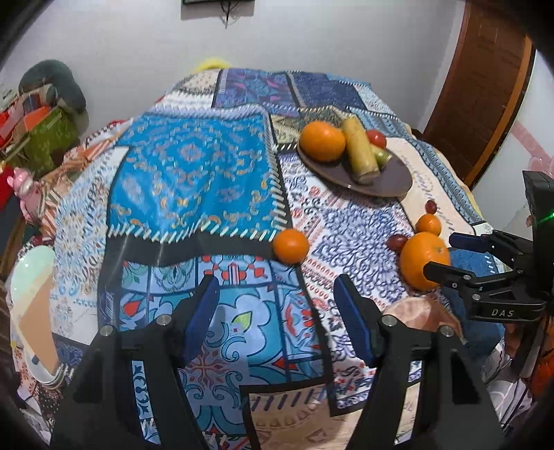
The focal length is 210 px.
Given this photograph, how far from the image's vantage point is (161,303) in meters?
0.17

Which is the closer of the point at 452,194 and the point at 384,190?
the point at 384,190

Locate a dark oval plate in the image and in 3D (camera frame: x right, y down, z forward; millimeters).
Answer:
(391, 180), at (179, -67, 297)

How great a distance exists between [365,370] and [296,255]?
11.8cm

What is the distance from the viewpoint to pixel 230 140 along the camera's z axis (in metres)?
0.31

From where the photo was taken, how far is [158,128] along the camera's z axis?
27.8 centimetres

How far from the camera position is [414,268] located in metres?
0.18

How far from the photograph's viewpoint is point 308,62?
1.10 metres

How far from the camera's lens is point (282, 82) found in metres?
0.51

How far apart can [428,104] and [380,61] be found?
88.8cm

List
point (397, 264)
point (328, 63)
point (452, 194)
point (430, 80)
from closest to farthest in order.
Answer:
1. point (397, 264)
2. point (452, 194)
3. point (328, 63)
4. point (430, 80)

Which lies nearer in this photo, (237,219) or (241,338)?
(241,338)

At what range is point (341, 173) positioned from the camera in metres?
0.29

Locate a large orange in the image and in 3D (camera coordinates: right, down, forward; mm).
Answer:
(421, 258), at (142, 35, 174)

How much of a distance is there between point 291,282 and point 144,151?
0.25m

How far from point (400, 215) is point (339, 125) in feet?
0.85

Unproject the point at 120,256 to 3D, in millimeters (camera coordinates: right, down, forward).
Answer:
(-161, 34, 173)

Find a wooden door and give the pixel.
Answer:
(485, 87)

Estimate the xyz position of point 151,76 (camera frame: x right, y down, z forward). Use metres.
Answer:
(-0.748, -0.870, 0.870)

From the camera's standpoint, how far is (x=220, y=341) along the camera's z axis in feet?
0.47
